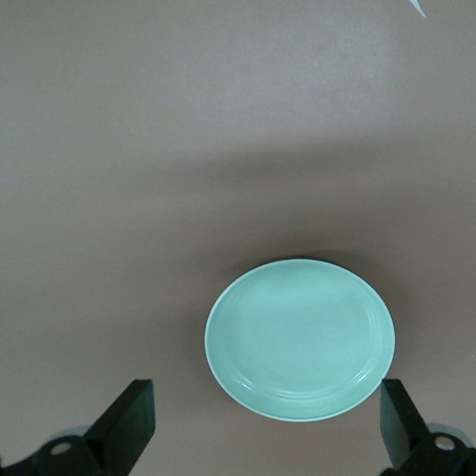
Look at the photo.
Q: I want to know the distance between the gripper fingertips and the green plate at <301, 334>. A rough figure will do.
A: About 258 mm from the green plate at <301, 334>.
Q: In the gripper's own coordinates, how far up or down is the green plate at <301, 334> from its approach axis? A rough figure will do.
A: It's 60 mm down.
